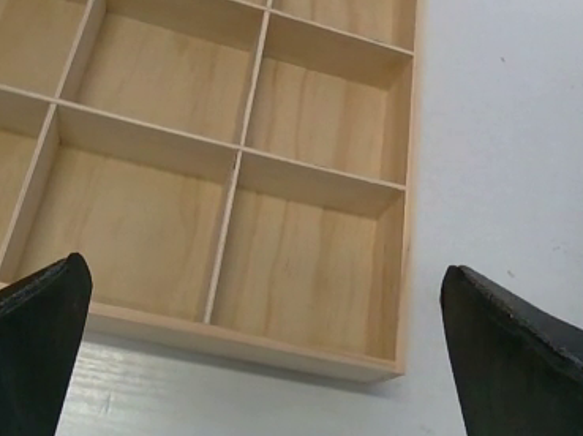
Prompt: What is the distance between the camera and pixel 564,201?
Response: 48.4 cm.

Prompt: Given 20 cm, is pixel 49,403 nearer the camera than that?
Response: Yes.

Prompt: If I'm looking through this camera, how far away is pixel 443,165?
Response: 46.4 cm.

